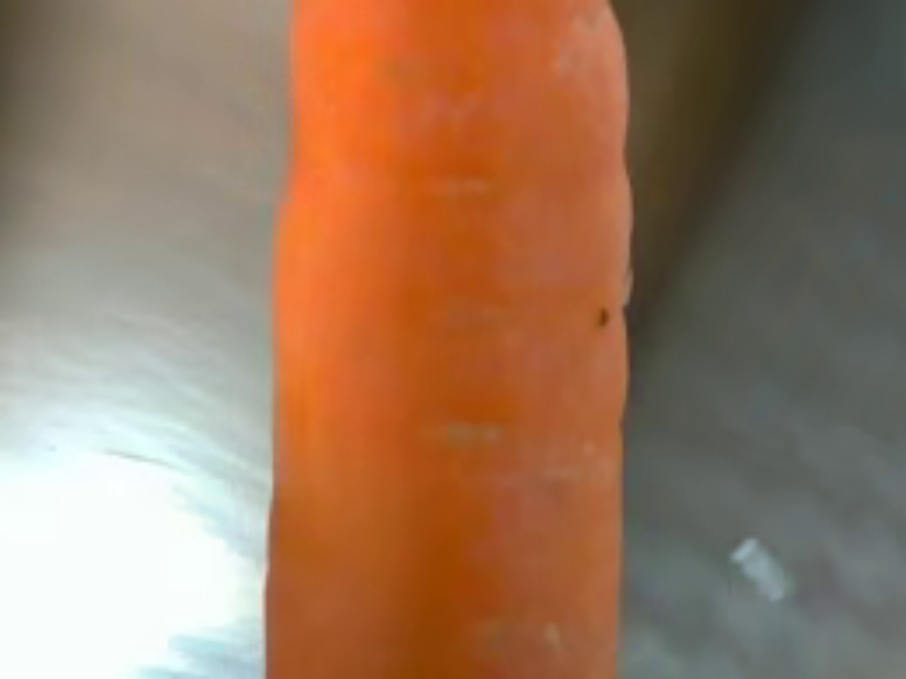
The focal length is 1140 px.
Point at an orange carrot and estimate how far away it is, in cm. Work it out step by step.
Position in the image: (453, 239)
Opposite edges: (278, 382), (624, 389)
Size in the image = sqrt((624 - 278)^2 + (389 - 382)^2) = 346 px
Physical size: about 2.5 cm
Depth = focal length * physical size / size in the image = 1140 * 2.5 / 346 = 8.2 cm
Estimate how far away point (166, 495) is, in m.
0.208
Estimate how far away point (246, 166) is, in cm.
20.1
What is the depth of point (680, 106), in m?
0.206
